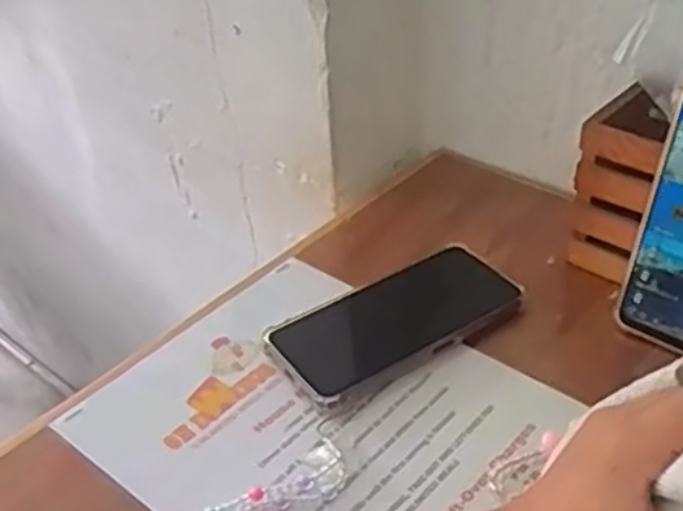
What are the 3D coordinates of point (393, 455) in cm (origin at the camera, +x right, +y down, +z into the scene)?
(3.0, 11.4, 45.5)

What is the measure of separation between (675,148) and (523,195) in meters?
0.19

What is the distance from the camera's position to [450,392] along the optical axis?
0.49m

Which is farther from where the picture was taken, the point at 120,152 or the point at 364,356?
the point at 120,152

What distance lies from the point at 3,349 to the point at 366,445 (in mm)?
1279

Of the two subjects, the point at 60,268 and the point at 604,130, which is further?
the point at 60,268

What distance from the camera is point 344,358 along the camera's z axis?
502mm

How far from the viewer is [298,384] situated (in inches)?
19.59

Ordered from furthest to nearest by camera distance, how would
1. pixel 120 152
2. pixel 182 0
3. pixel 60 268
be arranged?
1. pixel 60 268
2. pixel 120 152
3. pixel 182 0

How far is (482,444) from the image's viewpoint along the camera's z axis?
1.499ft

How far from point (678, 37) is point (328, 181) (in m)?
0.28

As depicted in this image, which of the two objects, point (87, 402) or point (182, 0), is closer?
point (87, 402)

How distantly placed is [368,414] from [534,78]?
0.971 feet

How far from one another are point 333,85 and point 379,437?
0.905 feet

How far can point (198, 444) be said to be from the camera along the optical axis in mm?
476

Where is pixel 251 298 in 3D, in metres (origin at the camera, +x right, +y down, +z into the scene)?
(-0.062, 0.031, 0.575)

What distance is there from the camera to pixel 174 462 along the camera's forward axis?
0.47 meters

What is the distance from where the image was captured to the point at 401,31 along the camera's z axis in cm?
62.6

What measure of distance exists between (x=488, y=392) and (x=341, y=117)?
0.839ft

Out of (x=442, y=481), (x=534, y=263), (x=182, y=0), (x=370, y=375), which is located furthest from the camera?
(x=182, y=0)

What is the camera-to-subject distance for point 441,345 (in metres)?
0.51

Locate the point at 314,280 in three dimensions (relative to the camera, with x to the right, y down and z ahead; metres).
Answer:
(-0.018, 0.018, 0.574)

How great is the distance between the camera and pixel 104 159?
100.8 cm
